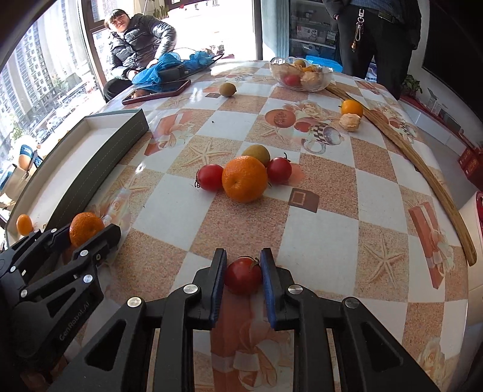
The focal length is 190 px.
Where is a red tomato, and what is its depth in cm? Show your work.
Pixel: (208, 176)
Endpoints: (208, 190), (210, 164)
Span in pixels = sqrt((210 - 208)^2 + (190 - 164)^2) = 26 px
Physical span ≈ 2.2 cm
Depth = focal length * physical span / span in pixels = 190 * 2.2 / 26 = 16.1 cm
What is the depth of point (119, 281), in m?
0.118
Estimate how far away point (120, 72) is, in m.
0.892
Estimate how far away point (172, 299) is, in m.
0.068
